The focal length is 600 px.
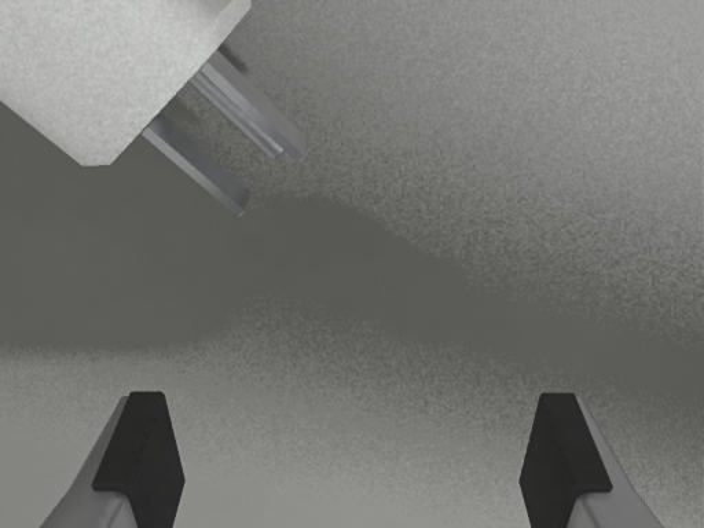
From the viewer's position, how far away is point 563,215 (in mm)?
119

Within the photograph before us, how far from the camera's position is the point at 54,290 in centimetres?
13.0

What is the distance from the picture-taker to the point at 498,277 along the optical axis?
12.7 centimetres

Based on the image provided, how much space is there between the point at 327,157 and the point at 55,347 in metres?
0.079

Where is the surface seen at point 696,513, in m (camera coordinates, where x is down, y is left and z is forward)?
(0.070, -0.097, 0.169)

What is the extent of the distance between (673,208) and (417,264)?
0.166 ft

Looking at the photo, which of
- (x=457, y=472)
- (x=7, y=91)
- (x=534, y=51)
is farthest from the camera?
(x=457, y=472)

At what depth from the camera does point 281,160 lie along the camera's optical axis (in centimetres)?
11.3

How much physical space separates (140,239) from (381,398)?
6.7cm

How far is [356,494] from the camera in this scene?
16.7cm

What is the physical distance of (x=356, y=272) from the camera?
0.416 feet

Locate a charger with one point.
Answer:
(128, 76)

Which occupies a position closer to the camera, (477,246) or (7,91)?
(7,91)

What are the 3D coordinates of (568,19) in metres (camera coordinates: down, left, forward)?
(-0.040, -0.036, 0.099)

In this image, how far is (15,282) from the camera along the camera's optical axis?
0.129 metres

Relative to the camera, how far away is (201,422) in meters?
0.152

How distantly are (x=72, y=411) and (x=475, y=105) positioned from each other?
120 mm

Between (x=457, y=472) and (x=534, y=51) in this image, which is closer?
(x=534, y=51)
